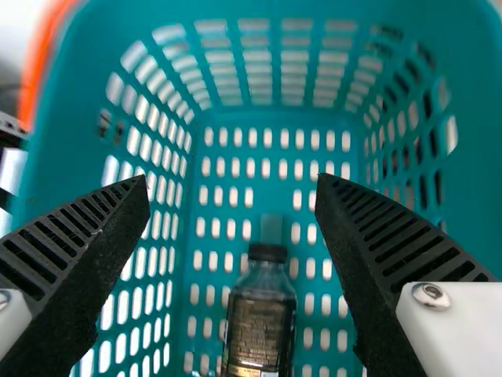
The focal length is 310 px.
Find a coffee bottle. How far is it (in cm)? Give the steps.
Position in the image: (259, 329)
Edge pixels: (228, 308), (295, 313)
Size in the image = √((295 − 228)² + (313 − 308)²) = 67 px
Actual size ≈ 6.1 cm
Depth = focal length × actual size ÷ size in the image = 310 × 6.1 ÷ 67 = 28.2 cm
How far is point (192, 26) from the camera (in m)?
0.248
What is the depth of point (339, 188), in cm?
11.8
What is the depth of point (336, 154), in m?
0.357
